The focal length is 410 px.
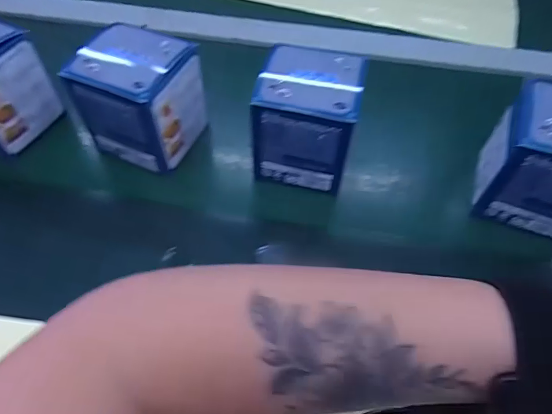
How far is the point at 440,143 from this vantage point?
42.0 centimetres

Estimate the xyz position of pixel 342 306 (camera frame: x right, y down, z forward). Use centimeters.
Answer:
(2.3, 3.5, 14.6)

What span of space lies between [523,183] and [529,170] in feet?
0.05

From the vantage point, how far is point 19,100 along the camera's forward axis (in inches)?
14.88

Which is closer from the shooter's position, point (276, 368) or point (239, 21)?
point (276, 368)

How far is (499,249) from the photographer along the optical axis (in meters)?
0.39

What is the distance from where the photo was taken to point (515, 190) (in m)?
0.33

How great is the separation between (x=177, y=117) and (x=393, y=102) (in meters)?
0.23

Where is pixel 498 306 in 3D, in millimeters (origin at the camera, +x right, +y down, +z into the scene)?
(80, 36, 148)

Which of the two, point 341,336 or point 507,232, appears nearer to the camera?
point 341,336

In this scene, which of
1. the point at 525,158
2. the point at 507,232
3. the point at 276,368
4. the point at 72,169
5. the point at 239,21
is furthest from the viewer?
the point at 239,21

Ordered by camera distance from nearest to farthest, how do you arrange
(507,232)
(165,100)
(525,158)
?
(525,158) → (165,100) → (507,232)

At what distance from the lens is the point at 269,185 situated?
15.35 inches

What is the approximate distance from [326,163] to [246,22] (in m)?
0.27

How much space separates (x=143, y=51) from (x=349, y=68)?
0.17 meters

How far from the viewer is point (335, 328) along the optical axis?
14.2 cm

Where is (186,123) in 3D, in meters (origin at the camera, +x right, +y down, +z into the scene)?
(-0.082, -0.076, 0.377)

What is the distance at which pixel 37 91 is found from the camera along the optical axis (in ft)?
1.29

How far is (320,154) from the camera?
33.8 centimetres

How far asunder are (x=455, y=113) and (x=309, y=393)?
0.35 m

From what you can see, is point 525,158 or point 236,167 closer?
point 525,158

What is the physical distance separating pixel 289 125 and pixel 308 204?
0.09 metres

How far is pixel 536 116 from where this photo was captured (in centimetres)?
30.6
